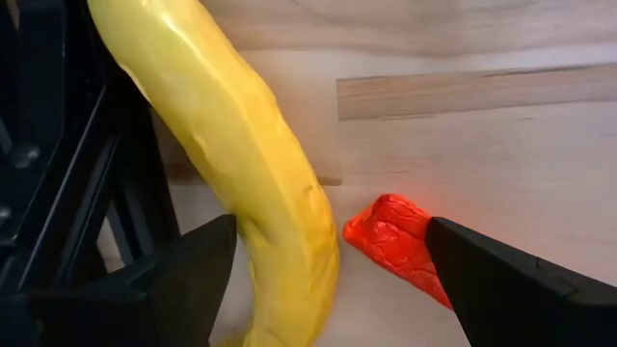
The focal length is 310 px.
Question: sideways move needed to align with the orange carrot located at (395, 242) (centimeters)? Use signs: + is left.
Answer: -2.4

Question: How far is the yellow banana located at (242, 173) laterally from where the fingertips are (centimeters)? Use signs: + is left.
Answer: 3.1

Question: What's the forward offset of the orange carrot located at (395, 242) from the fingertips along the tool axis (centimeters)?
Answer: 1.1

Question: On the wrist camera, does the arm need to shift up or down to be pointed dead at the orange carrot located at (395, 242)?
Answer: down

